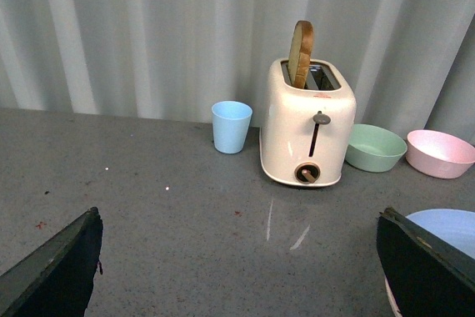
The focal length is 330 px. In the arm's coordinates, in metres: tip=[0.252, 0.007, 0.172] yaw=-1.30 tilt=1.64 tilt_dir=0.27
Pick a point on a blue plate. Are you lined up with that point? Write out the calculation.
Blue plate: at (450, 233)
Going straight down, the gripper lands: below the picture
Error right in the picture ≈ 0.304 m
Error up in the picture ≈ 0.244 m
Picture right, in the arm's axes = (cos(yaw), sin(yaw)) = (cos(-1.30), sin(-1.30)) = (0.267, -0.964)
Picture up, in the arm's axes = (-sin(yaw), cos(yaw)) = (0.964, 0.267)
Move = error right × picture right + error up × picture up = 0.304 × (0.267, -0.964) + 0.244 × (0.964, 0.267) = (0.316, -0.228) m
New position = tip + move = (0.252, 0.007) + (0.316, -0.228) = (0.568, -0.221) m
Length of the move = √(0.316² + (-0.228)²) = 0.390 m
Lined up (within 0.02 m)? 0.390 ≥ 0.02, so no
